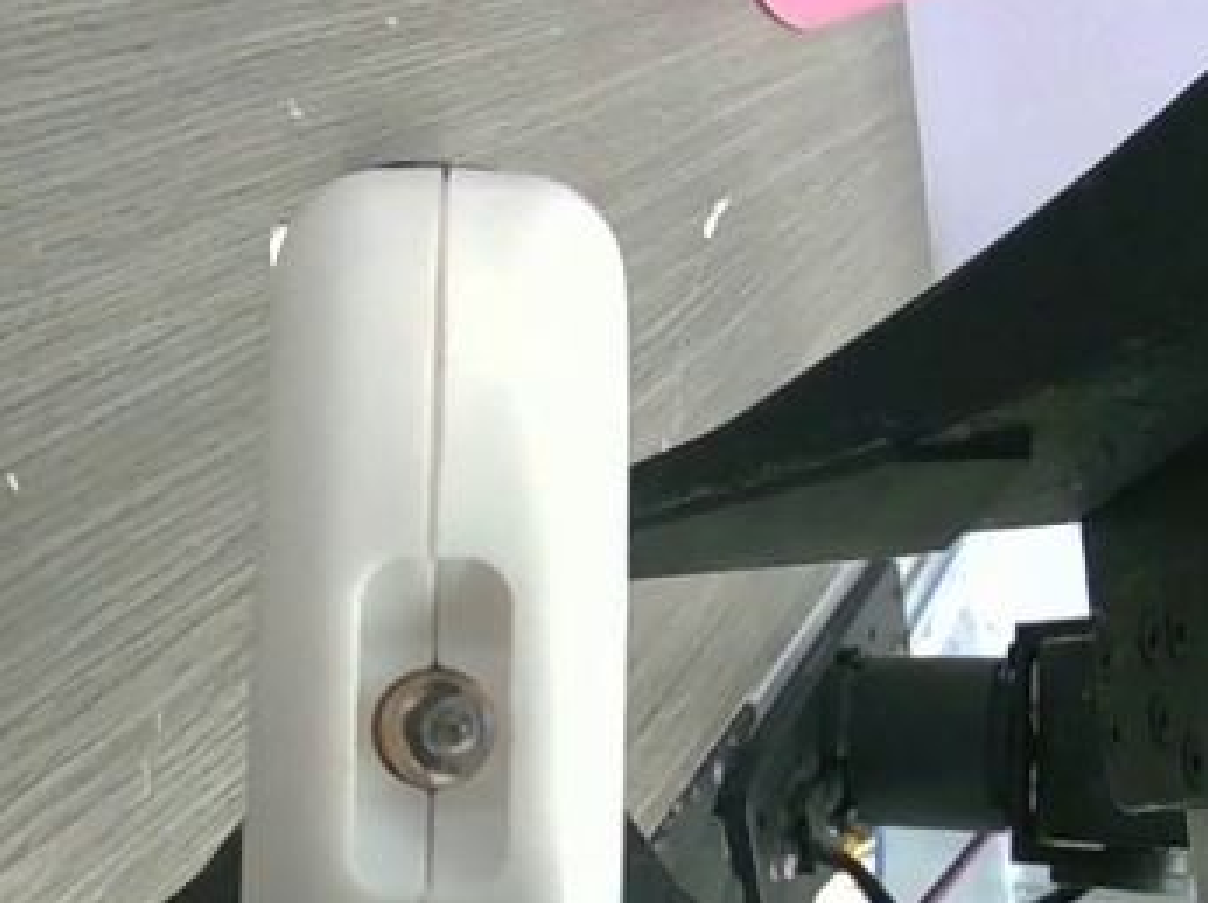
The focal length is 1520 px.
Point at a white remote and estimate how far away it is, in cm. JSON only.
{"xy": [439, 670], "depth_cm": 6.4}
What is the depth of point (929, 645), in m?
0.648
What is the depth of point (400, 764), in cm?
6.3
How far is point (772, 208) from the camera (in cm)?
53.0
